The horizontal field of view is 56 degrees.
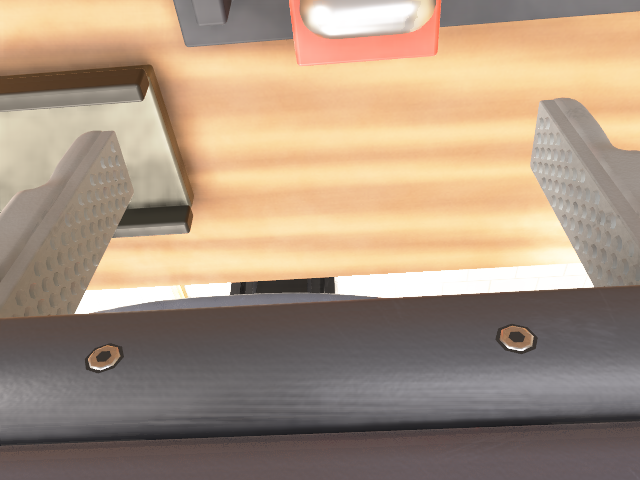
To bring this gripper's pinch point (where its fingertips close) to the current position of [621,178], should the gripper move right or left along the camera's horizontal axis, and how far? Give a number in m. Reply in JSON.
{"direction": "right", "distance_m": 0.059}

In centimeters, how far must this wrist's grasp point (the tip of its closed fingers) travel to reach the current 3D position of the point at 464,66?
16.6

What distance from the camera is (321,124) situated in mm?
324

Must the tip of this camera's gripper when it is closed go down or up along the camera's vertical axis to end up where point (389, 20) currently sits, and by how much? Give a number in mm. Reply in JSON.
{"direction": "up", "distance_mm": 45}

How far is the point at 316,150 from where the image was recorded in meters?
0.337

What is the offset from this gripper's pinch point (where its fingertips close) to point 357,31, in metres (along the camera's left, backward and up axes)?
(-0.011, -0.032, 0.043)

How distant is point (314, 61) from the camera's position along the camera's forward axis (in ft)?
0.759

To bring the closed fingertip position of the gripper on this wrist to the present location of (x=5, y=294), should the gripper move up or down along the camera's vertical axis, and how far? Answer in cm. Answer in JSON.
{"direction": "down", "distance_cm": 3.5}

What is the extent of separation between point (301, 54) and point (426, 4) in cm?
5.6

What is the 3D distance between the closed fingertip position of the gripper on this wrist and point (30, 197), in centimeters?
7.4

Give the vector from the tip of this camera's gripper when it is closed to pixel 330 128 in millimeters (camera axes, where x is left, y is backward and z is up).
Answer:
(-4, -164, 36)

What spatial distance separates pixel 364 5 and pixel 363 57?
0.134ft

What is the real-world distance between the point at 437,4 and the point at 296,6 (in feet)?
0.167

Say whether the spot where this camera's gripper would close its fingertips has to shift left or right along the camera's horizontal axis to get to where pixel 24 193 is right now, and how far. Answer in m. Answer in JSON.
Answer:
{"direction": "left", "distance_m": 0.068}

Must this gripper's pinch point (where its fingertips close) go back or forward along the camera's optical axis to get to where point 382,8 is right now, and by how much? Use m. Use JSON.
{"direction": "forward", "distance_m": 0.027}

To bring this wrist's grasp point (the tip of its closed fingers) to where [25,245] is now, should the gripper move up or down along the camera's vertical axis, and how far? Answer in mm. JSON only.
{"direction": "down", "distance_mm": 26}

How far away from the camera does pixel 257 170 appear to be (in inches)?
13.68

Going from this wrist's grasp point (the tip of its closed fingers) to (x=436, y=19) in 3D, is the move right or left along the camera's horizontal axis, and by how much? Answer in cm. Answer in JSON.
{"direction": "right", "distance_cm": 4.1}

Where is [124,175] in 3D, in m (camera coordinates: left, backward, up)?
(0.053, -0.162, 0.018)

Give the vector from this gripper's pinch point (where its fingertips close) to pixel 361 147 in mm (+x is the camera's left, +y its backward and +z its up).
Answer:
(-22, -174, 27)
